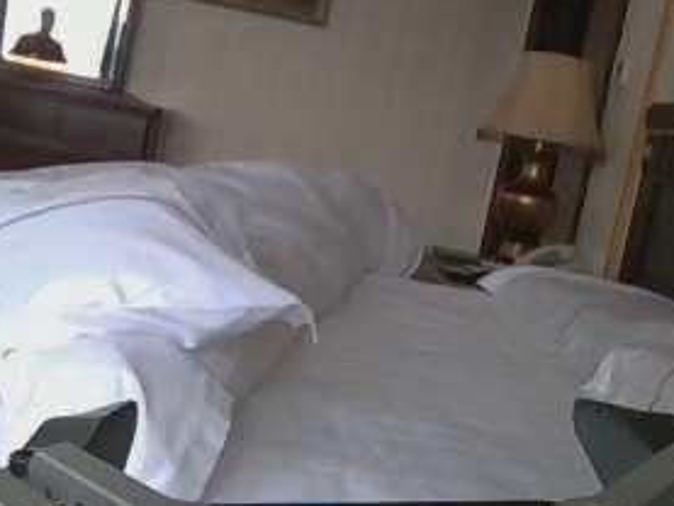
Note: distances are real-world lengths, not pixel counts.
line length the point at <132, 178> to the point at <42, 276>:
0.20 meters
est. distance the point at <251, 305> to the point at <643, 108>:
2.36 meters
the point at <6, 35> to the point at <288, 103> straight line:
1.30 meters
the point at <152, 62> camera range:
4.31 meters
